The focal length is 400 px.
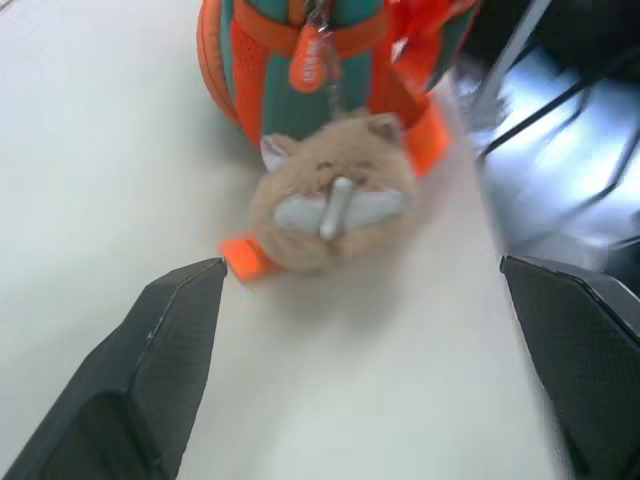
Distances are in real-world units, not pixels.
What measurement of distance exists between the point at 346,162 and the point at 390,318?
9.4cm

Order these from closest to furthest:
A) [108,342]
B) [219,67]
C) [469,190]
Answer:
[108,342], [219,67], [469,190]

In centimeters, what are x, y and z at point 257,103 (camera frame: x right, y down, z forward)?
(-2.9, -6.4, 18.2)

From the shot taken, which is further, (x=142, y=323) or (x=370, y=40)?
(x=370, y=40)

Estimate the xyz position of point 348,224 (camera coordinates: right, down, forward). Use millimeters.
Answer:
(11, -7, 155)

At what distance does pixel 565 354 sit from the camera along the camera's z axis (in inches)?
2.97

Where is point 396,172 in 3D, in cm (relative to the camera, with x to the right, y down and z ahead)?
(3.0, -2.7, 15.5)

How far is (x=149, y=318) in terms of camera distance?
6.7cm

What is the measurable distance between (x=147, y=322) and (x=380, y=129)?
0.123 metres

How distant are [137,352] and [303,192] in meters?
0.103

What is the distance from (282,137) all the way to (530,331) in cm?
12.5

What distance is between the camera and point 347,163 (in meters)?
0.154

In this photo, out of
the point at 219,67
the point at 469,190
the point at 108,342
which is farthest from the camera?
the point at 469,190

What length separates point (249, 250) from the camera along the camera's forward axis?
0.207m

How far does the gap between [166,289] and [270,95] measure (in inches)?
4.99

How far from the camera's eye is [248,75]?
0.175m

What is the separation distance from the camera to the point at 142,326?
0.214ft

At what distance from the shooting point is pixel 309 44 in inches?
5.86

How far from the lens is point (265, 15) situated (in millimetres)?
153

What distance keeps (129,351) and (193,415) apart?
24 mm

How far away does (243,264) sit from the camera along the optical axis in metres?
0.202

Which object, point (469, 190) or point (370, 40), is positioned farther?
point (469, 190)
